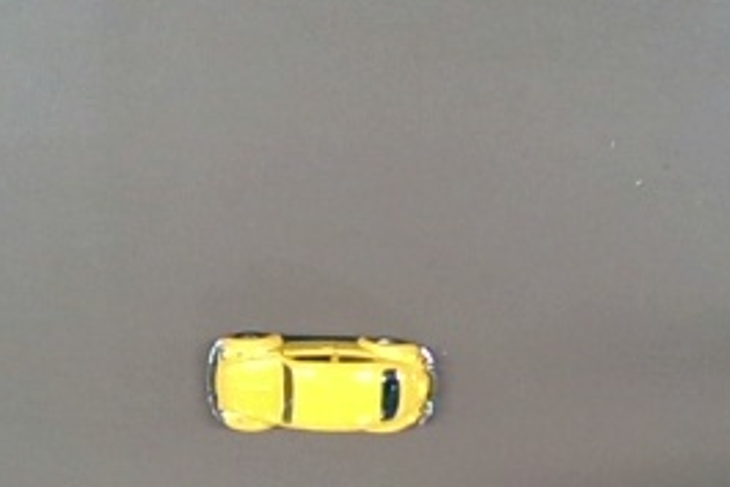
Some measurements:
> How about the car, does it exceed 19 millimetres across? Return a boolean.
true
